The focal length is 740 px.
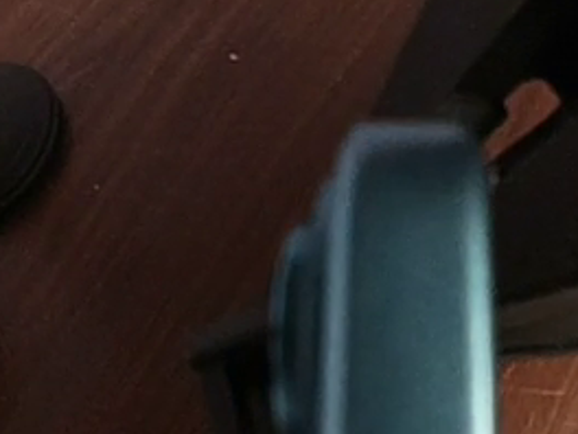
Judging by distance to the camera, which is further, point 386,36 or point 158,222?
point 386,36

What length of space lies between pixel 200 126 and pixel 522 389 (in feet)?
0.703

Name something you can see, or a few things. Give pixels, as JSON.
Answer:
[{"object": "slim teal phone", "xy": [395, 426]}]

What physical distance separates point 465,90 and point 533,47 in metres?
0.010

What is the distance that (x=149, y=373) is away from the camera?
33.3cm

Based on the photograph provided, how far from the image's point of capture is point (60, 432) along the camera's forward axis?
1.066 feet

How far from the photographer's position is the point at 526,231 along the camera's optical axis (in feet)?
0.254

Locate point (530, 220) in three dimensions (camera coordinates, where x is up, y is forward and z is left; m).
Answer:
(0.000, 0.077, -0.026)

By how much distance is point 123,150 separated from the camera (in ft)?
1.297

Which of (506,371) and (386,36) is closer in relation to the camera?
(506,371)

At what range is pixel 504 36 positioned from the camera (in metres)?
0.083

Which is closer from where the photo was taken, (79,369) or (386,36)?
(79,369)

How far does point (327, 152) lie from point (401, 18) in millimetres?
101

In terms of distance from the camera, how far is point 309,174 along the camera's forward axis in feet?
1.217

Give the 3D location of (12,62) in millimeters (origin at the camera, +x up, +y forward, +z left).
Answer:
(92, 422, 170)

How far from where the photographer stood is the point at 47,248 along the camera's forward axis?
1.222 ft

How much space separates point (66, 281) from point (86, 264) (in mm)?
13

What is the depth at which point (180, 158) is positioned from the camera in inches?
15.22
